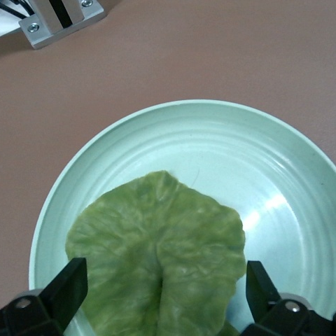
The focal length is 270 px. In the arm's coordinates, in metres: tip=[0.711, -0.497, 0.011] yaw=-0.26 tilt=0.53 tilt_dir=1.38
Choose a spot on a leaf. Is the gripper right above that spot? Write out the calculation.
Leaf: at (161, 259)
Spot straight below the gripper: (167, 273)
Error right in the picture ~ -0.003 m
Error up in the picture ~ 0.008 m
Picture right, in the arm's axes = (cos(yaw), sin(yaw)) = (cos(-0.26), sin(-0.26)) = (0.966, -0.257)
Picture up, in the arm's axes = (-sin(yaw), cos(yaw)) = (0.257, 0.966)
Move = error right * picture right + error up * picture up = -0.003 * (0.966, -0.257) + 0.008 * (0.257, 0.966) = (-0.001, 0.008) m
Target = tip + move = (0.711, -0.497) + (-0.001, 0.008) = (0.710, -0.489) m
Distance to move = sqrt((-0.001)**2 + 0.008**2) = 0.008 m
Lined up (within 0.02 m)? 0.008 < 0.02, so yes
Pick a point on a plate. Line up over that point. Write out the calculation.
Plate: at (308, 189)
Spot straight below the gripper: (167, 273)
Error right in the picture ~ 0.093 m
Error up in the picture ~ 0.050 m
Picture right, in the arm's axes = (cos(yaw), sin(yaw)) = (cos(-0.26), sin(-0.26)) = (0.966, -0.257)
Picture up, in the arm's axes = (-sin(yaw), cos(yaw)) = (0.257, 0.966)
Move = error right * picture right + error up * picture up = 0.093 * (0.966, -0.257) + 0.050 * (0.257, 0.966) = (0.103, 0.024) m
Target = tip + move = (0.711, -0.497) + (0.103, 0.024) = (0.814, -0.473) m
Distance to move = sqrt(0.103**2 + 0.024**2) = 0.106 m
Lined up to begin with (within 0.02 m)? 0.106 >= 0.02, so no
